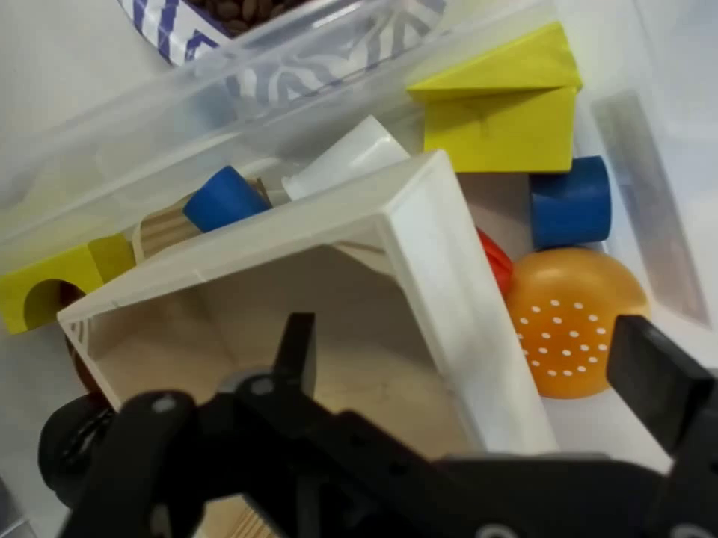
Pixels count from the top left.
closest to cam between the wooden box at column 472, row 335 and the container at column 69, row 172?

the wooden box

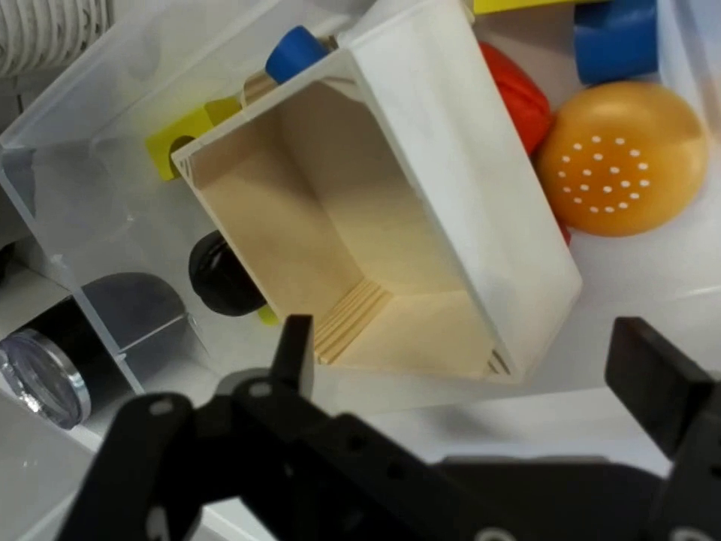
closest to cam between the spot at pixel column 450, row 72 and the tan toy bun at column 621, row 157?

the spot at pixel column 450, row 72

